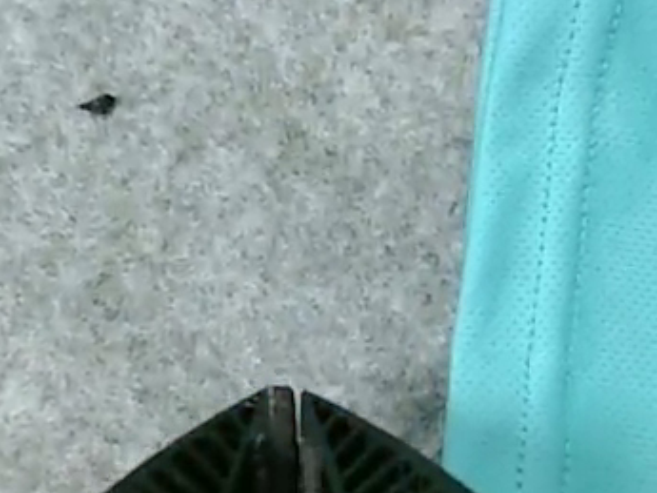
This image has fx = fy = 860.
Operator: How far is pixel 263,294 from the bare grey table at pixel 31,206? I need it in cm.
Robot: 4.7
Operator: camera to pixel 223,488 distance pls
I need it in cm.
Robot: 10.4
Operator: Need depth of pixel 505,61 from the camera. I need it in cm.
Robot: 15.0
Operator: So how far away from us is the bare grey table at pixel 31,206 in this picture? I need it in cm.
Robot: 16.2
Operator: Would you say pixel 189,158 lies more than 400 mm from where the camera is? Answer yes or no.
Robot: no
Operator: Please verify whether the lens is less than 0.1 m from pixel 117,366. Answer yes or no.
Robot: no
